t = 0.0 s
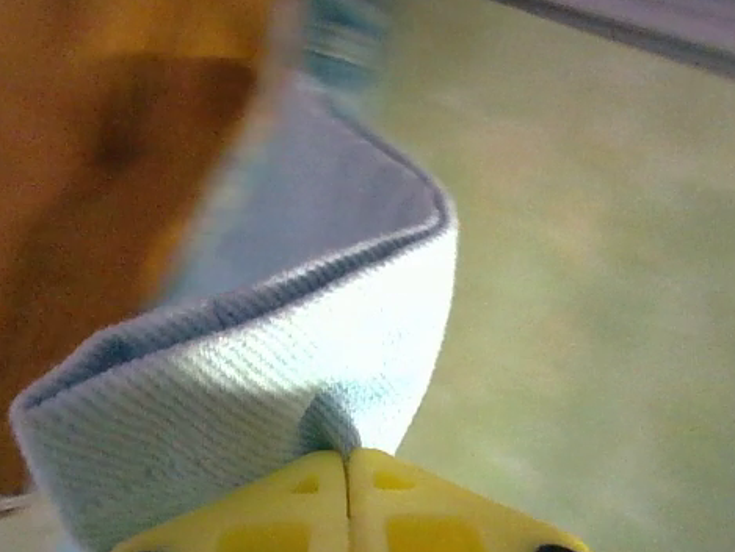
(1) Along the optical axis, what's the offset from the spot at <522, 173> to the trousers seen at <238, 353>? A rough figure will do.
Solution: -16 cm
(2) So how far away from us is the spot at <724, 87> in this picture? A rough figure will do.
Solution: 21 cm
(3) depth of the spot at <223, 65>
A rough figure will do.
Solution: 24 cm
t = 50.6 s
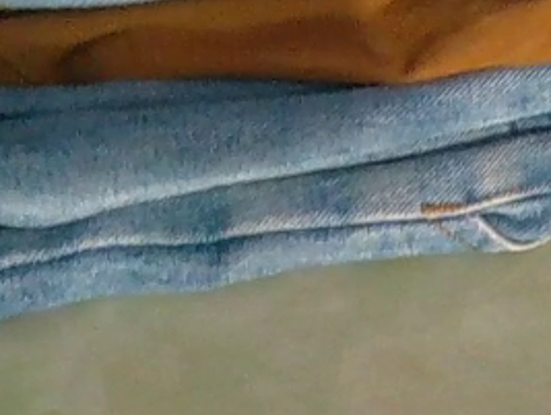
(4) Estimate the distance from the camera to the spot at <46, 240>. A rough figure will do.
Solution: 20 cm
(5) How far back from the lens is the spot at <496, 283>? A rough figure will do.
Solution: 20 cm
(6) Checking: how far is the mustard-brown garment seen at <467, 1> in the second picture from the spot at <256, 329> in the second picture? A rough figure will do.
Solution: 9 cm
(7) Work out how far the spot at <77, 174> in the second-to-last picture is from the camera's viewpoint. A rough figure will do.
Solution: 28 cm
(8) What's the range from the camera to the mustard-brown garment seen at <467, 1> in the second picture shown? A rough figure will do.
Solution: 18 cm
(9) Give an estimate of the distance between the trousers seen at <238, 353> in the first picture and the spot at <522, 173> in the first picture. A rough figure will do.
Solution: 18 cm
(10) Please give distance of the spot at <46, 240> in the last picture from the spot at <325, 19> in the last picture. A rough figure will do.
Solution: 8 cm
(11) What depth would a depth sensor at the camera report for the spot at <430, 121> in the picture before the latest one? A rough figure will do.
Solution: 27 cm
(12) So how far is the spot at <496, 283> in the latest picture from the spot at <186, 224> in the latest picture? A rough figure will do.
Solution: 8 cm
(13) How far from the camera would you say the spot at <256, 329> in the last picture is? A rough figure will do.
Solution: 20 cm
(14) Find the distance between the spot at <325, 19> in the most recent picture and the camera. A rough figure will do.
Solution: 19 cm
